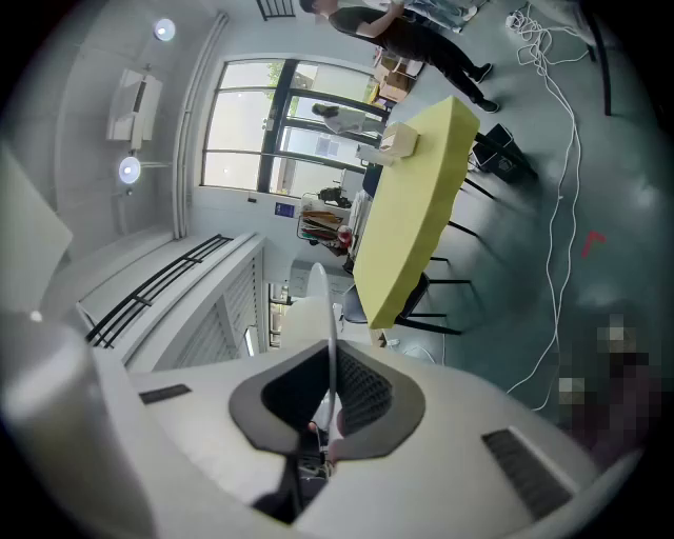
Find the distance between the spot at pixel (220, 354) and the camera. 8.4 ft
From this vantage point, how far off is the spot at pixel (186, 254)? 8.3 ft
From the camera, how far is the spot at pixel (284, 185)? 11.5 ft
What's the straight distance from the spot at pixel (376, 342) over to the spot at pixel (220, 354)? 9.9 ft
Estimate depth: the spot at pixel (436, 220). 1.7 ft
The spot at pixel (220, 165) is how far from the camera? 10.2 ft
